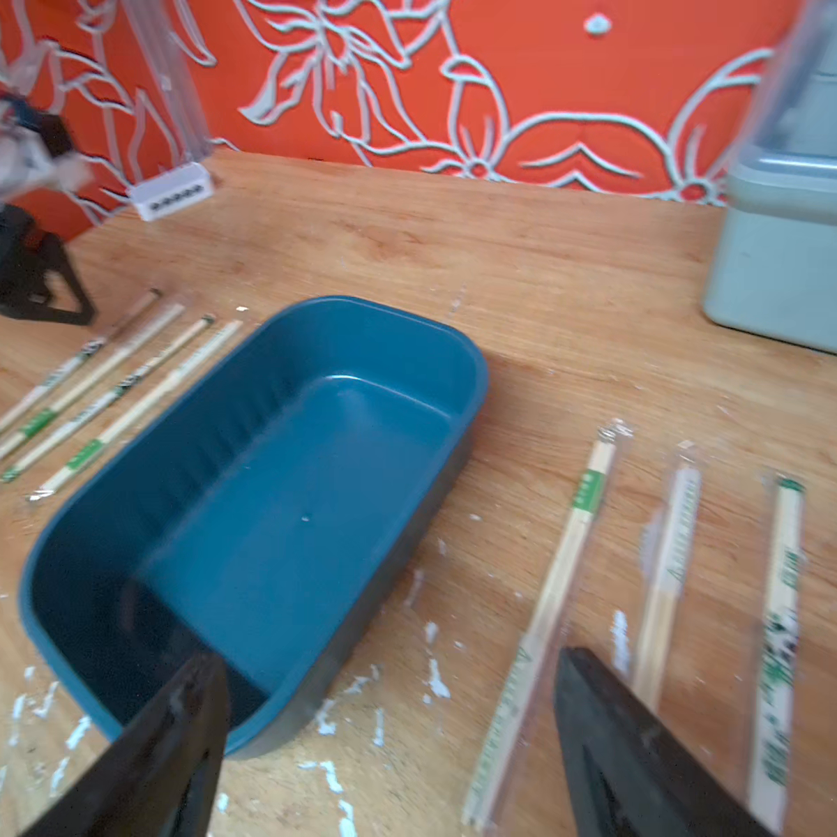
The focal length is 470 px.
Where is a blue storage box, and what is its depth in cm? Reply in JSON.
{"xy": [234, 542], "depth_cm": 28.7}
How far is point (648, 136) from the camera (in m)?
0.47
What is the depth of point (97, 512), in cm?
25.4
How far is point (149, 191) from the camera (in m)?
0.65
